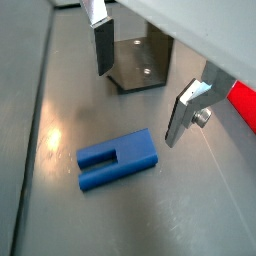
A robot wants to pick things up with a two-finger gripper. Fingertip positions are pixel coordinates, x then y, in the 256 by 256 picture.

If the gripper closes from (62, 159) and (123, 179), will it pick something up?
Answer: No

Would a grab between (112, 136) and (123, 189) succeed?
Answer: Yes

